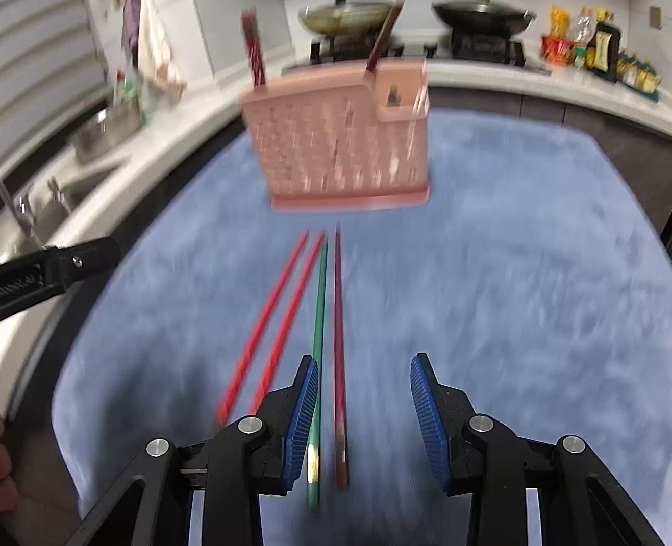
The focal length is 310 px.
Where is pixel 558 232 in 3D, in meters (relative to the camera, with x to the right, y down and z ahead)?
(0.232, -0.046, 0.270)

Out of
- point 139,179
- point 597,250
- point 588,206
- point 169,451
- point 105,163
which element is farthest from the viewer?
point 105,163

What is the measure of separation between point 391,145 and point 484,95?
1.771 ft

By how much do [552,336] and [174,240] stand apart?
0.44m

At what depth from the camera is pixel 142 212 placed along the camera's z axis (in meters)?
0.48

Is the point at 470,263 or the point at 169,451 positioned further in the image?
the point at 470,263

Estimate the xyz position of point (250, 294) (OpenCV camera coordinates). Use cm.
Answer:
(-8.1, 2.0, 29.1)

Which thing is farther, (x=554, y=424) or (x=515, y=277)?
(x=515, y=277)

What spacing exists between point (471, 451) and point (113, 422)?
308mm

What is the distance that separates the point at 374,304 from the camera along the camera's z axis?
25.7 cm

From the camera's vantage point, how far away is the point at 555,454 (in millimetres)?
56

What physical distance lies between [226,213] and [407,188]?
9.16 inches

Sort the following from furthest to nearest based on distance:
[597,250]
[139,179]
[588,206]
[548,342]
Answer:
[139,179] > [588,206] > [597,250] > [548,342]

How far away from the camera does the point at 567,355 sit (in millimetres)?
187

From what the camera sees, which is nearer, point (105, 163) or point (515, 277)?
point (515, 277)

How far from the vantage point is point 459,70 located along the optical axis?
587 millimetres

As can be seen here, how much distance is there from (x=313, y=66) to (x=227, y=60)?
27.6 centimetres

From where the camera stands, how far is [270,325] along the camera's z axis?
262 millimetres

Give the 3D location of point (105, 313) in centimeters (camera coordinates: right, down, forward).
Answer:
(-29.7, 4.6, 32.3)

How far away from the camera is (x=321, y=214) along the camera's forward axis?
13.89 inches

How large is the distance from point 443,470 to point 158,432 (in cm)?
24.5

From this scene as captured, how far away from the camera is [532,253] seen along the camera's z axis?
0.26 meters

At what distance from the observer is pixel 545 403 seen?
169 mm
